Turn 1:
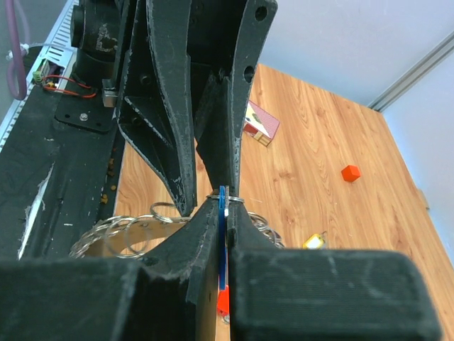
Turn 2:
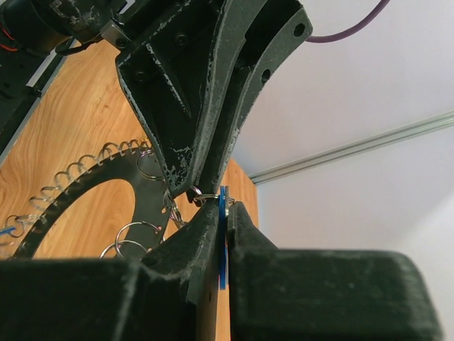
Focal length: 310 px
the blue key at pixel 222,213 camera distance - 4.8 inches.
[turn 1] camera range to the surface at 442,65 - 30.4 inches.
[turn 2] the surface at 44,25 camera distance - 14.3 inches.
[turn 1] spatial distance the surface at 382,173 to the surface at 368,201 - 5.0 inches.
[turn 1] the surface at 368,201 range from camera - 24.8 inches.
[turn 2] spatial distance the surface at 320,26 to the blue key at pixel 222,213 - 27.0 inches.
